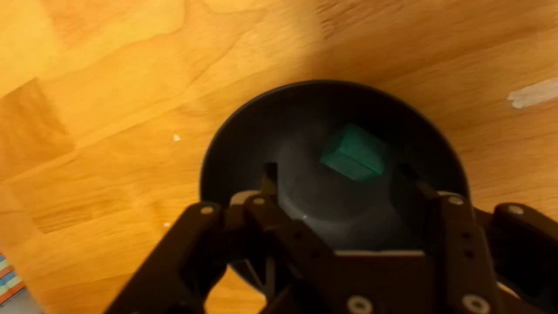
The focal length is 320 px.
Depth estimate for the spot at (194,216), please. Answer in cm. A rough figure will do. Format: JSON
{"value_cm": 11}
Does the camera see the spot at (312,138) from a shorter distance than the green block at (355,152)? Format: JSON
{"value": false}
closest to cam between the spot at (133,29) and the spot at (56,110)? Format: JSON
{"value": "spot at (133,29)"}
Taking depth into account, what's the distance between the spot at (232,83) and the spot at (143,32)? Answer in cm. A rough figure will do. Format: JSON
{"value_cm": 9}
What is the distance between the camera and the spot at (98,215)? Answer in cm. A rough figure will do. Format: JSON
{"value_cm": 36}
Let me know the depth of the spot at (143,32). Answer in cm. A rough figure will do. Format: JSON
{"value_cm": 27}
